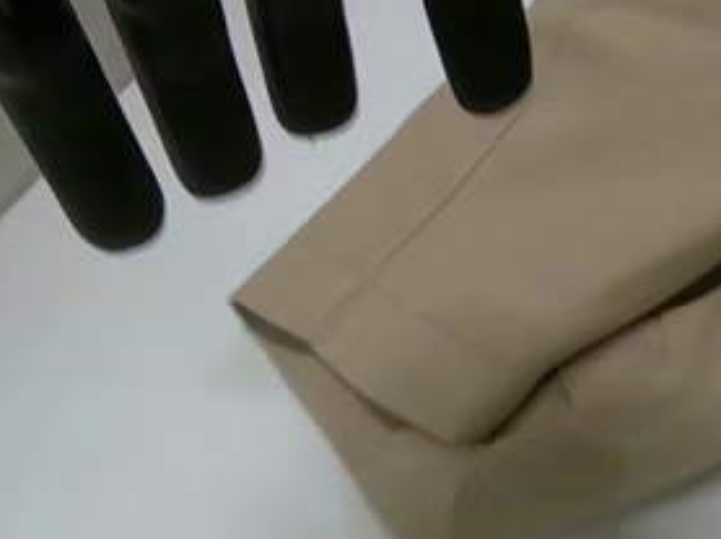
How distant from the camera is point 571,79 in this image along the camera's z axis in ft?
1.20

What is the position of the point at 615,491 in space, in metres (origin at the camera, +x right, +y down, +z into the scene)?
(0.064, 0.055, 0.246)

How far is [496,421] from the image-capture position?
0.29 meters

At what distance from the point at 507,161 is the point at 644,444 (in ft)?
0.45

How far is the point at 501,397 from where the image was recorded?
28.9cm

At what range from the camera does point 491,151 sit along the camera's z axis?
36.9 centimetres

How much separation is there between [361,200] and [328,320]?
0.199ft

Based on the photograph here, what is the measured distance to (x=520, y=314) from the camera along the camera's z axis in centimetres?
29.9

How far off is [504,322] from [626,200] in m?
0.05

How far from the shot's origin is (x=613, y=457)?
254 mm

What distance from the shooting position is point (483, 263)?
12.87 inches

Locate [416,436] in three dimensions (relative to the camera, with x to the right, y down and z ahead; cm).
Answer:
(1.7, 5.0, 30.4)

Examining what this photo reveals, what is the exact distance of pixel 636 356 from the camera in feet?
0.89

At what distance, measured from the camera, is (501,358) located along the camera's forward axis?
0.963 ft

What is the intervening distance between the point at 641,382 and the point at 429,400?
6.8 centimetres

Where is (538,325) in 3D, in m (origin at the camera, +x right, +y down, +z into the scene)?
(0.052, 0.016, 0.293)
